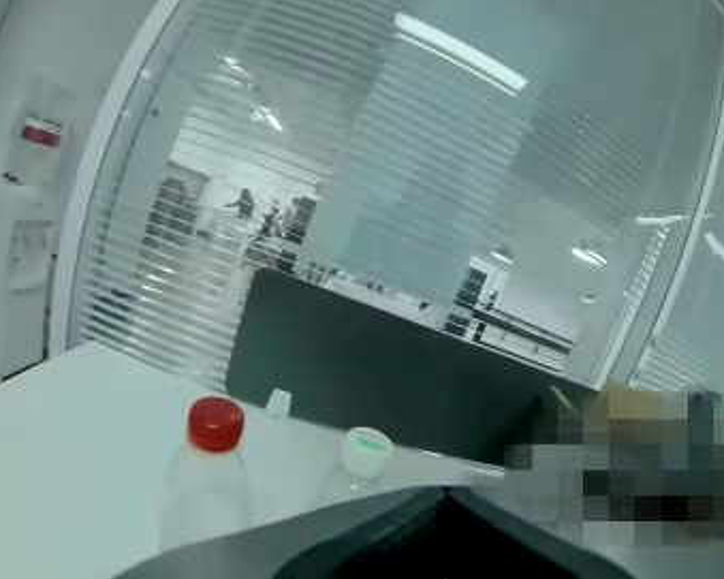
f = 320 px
Prompt: From this vantage point, how far off is the point at (x=464, y=449) in mm?
Response: Roughly 590 millimetres

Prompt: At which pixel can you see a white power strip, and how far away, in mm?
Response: Not in frame

Prompt: Distance, the point at (x=334, y=163) to the point at (x=490, y=407) in mm?
Response: Roughly 559 millimetres

